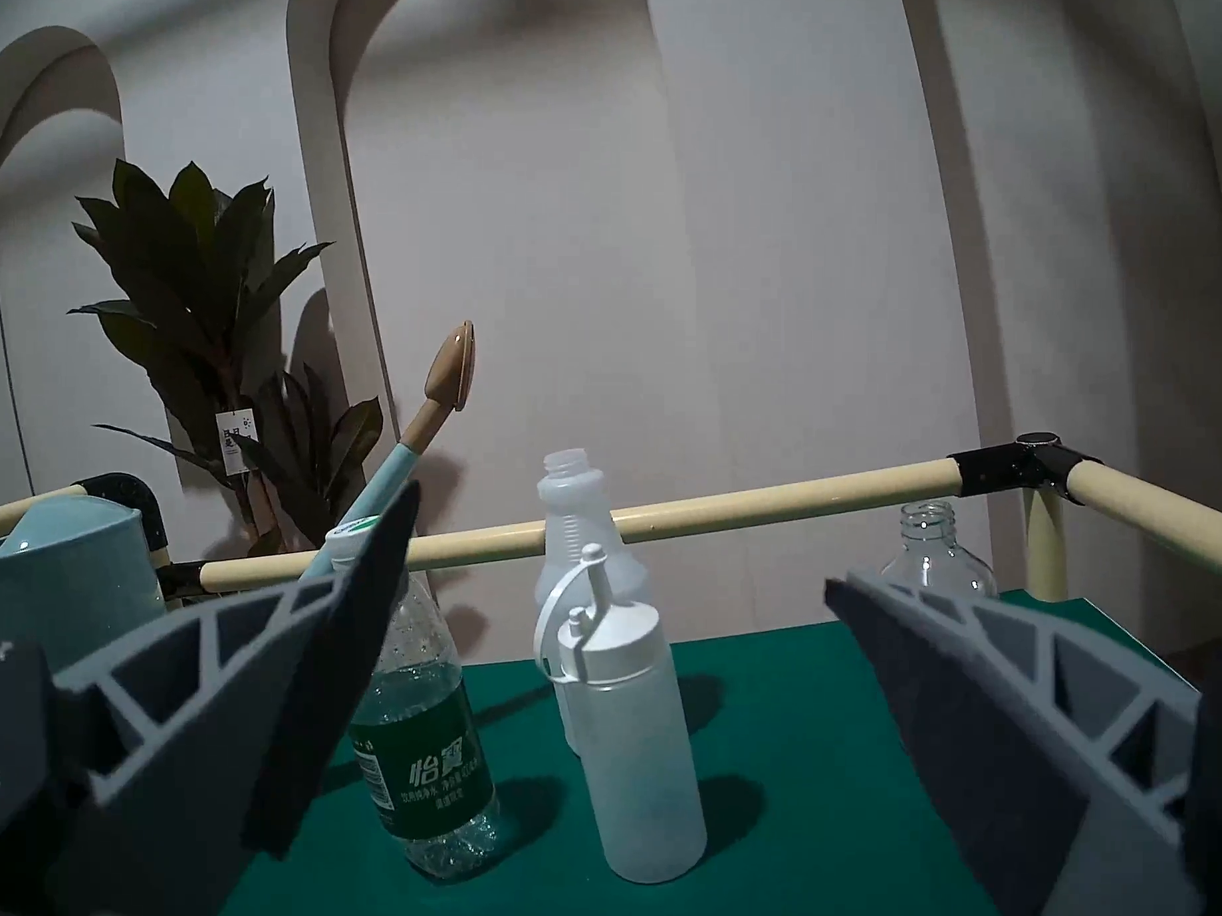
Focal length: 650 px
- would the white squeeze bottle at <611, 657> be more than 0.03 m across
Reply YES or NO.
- YES.
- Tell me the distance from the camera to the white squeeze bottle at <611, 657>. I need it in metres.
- Approximately 0.271 m.
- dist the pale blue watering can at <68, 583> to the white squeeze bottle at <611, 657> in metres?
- Approximately 0.284 m.
